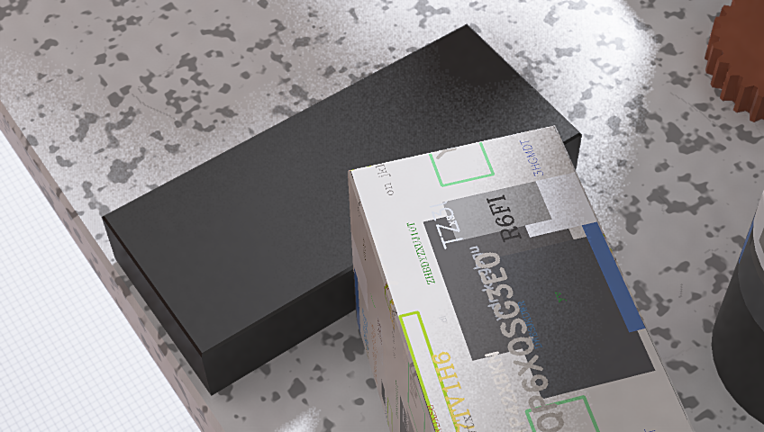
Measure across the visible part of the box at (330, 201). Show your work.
Real size ≈ 14.5 cm
Edges: (151, 309), (528, 83)
Apparent size = √((528 − 151)² + (309 − 83)²) = 440 px
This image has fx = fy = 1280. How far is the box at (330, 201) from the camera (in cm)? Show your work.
Distance = focal length × real size ÷ apparent size = 1280 × 14.5 ÷ 440 = 42.2 cm
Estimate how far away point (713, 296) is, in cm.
41.0
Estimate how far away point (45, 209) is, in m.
1.530
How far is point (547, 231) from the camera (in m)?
0.331
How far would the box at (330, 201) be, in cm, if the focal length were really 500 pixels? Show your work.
Distance = focal length × real size ÷ apparent size = 500 × 14.5 ÷ 440 = 16.5 cm
